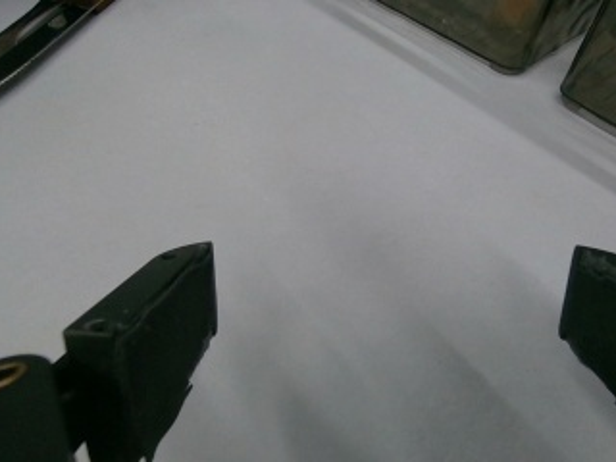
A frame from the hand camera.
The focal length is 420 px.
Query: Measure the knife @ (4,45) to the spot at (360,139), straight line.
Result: 0.187 metres
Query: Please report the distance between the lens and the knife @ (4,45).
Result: 0.223 metres
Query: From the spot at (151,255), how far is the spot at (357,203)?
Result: 0.074 metres
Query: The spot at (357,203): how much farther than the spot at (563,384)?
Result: 0.044 metres
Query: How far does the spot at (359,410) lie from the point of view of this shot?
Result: 0.113 metres
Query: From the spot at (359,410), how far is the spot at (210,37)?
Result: 0.203 metres
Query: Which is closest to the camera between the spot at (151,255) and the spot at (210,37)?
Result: The spot at (151,255)
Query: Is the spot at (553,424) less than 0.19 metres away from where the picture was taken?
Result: Yes
